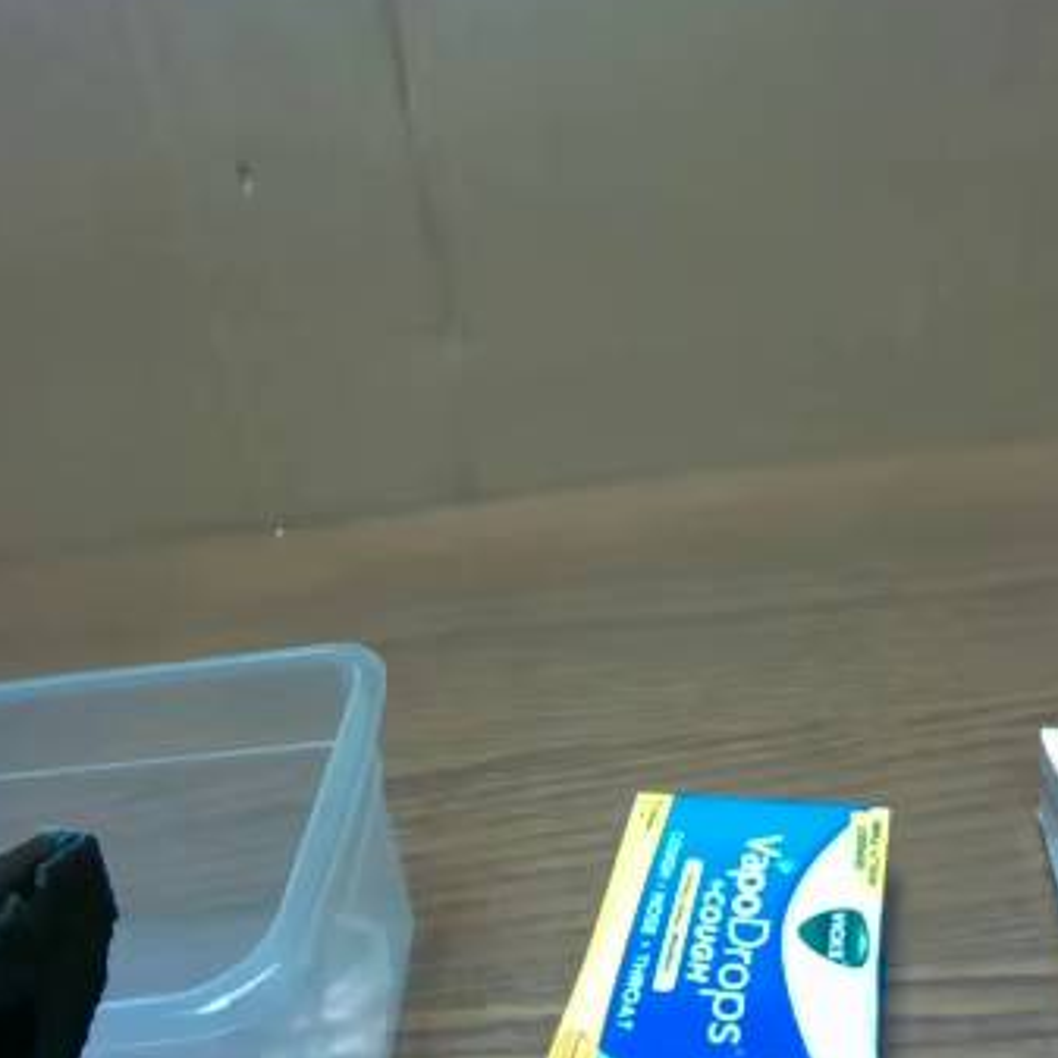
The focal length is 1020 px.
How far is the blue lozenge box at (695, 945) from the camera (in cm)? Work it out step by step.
Actual size ≈ 7.7 cm
Edge pixels: (592, 940), (880, 954)
Size in pixels = √((880 − 592)² + (954 − 940)²) = 288 px
Depth = focal length × actual size ÷ size in pixels = 1020 × 7.7 ÷ 288 = 27.3 cm
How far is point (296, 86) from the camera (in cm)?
55.2
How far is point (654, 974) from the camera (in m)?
0.27
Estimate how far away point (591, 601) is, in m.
0.51
